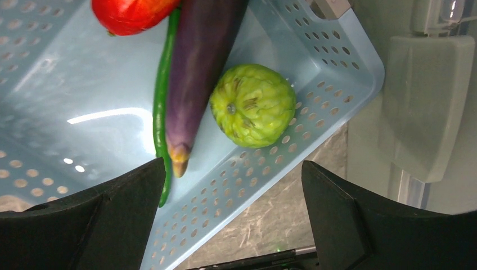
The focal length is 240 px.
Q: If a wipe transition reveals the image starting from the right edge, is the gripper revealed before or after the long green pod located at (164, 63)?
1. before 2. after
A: 1
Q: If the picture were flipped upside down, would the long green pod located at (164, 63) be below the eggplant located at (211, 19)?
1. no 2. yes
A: 1
